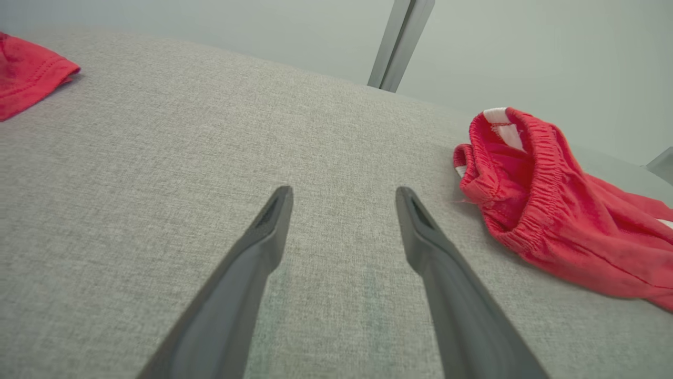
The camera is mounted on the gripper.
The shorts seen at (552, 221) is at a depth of 6.1 inches.
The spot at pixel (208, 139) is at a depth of 7.3 inches.
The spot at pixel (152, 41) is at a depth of 11.2 inches.
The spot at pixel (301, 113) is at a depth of 9.4 inches.
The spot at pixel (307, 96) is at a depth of 10.5 inches.
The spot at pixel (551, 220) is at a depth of 6.1 inches.
